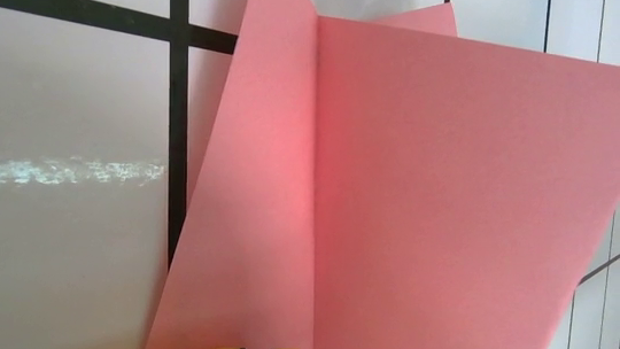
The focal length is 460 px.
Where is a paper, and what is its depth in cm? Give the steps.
Position in the image: (407, 192)
Edge pixels: (202, 165), (580, 276)
Span in the image = √((580 − 202)² + (276 − 165)²) = 394 px
Physical span ≈ 7.2 cm
Distance from the camera = focal length × physical span / span in the image = 460 × 7.2 / 394 = 8.4 cm
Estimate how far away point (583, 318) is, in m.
0.316
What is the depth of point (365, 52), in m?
0.092
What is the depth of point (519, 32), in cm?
18.7
